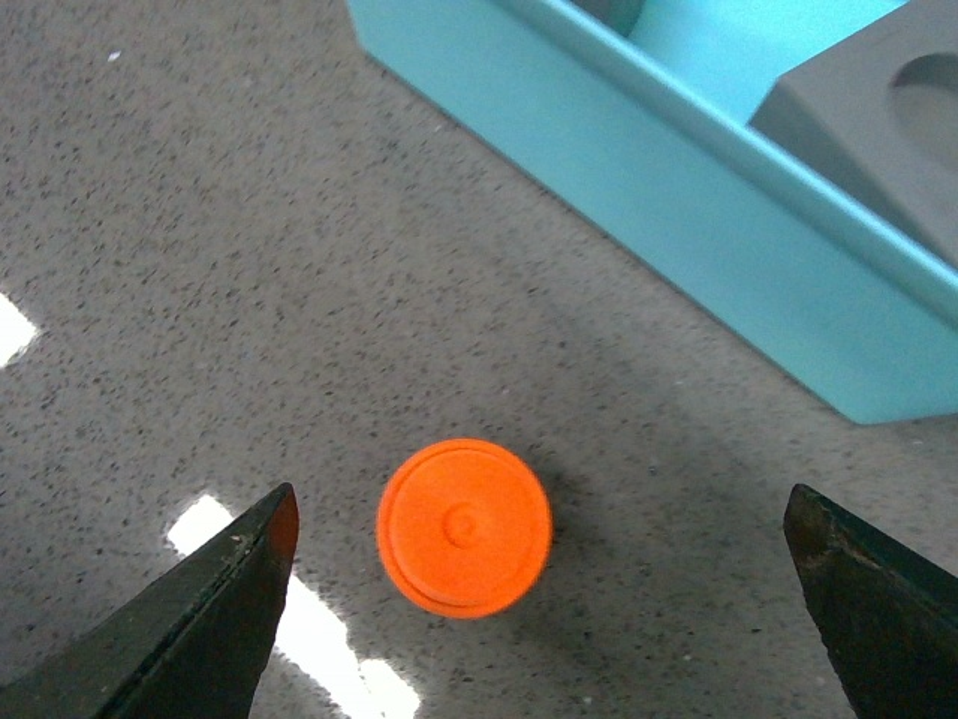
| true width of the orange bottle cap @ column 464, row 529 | 45 millimetres |
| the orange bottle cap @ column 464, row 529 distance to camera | 152 millimetres |
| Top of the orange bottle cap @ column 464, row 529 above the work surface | 80 millimetres |
